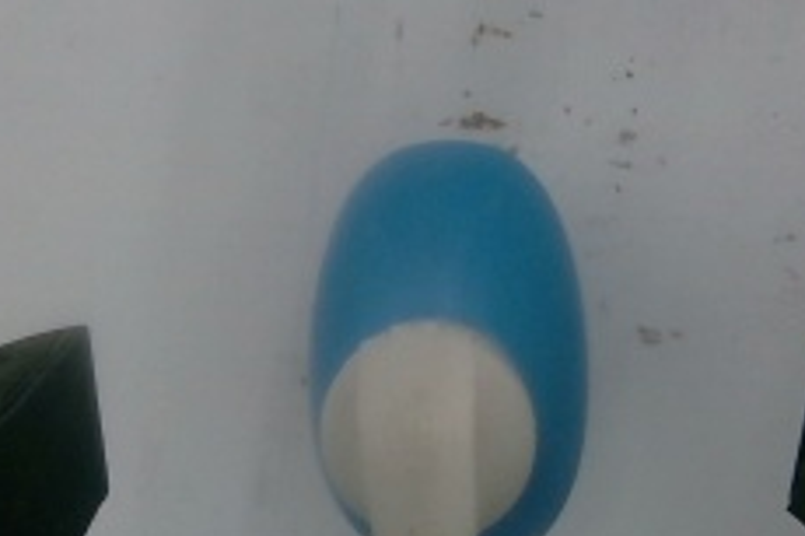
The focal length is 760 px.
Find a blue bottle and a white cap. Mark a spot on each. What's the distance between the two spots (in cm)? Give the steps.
Blue bottle: pixel (446, 331), depth ≈ 11.7 cm
White cap: pixel (425, 415), depth ≈ 10.7 cm
Difference across the image ≈ 1.2 cm
Depth difference = 11.7 − 10.7 = 1.0 cm
Distance = √(difference across the image² + depth difference²) = √(1.2² + 1.0²) = 1.6 cm
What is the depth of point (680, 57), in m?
0.28
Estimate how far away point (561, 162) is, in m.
0.29
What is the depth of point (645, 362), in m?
0.29
